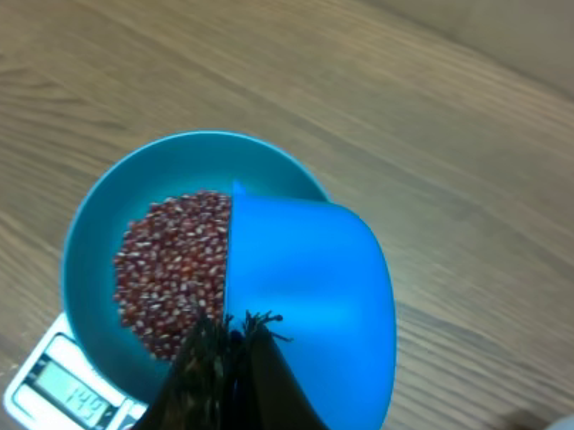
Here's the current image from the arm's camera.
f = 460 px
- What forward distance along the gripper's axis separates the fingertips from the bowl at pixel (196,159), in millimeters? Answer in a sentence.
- The bowl at pixel (196,159) lies ahead of the gripper tips, along the gripper axis, by 221 mm.
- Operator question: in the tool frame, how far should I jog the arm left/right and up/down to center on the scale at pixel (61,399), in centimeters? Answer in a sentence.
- It's 12.5 cm to the left and 20.0 cm down in the gripper's frame.
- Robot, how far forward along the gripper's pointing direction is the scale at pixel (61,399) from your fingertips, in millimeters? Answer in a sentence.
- The forward distance from the fingertips along the tool axis to the scale at pixel (61,399) is 150 mm.
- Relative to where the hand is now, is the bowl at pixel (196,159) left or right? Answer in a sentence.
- From the hand's current position, the bowl at pixel (196,159) is to the left.
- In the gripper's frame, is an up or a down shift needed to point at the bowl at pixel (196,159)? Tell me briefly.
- It's down in the gripper's frame.
